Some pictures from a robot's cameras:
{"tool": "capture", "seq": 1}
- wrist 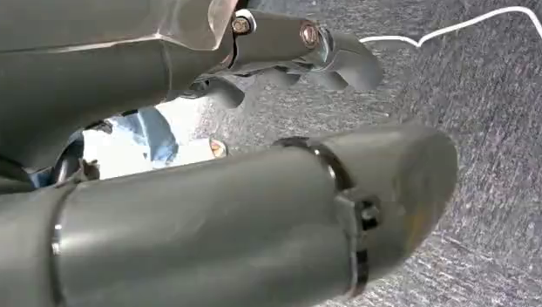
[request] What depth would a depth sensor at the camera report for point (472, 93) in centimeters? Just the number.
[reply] 66.6
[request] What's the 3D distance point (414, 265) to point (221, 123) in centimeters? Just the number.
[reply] 89.9
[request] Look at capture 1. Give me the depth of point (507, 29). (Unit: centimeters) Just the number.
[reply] 65.0
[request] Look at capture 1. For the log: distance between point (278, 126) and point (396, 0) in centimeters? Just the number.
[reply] 44.7
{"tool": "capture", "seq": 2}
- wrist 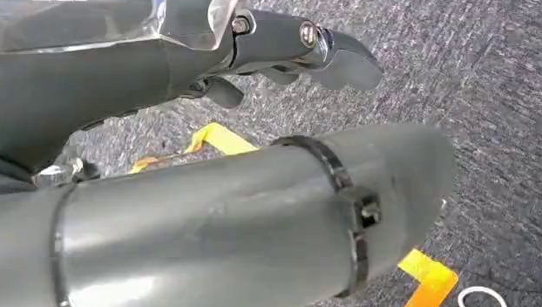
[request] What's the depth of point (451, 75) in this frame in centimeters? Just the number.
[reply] 59.7
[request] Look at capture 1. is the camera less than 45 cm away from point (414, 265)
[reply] no
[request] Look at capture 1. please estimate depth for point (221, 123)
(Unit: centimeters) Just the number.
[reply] 138.5
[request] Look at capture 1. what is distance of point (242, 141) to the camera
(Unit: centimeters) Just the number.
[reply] 124.3
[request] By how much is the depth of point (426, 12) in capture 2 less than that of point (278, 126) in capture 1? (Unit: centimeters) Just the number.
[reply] 49.8
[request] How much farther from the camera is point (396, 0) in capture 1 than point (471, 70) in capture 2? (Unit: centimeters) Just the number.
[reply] 29.0
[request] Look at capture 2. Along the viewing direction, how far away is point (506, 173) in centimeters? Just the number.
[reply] 56.6
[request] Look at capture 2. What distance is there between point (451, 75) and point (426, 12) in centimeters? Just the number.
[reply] 11.0
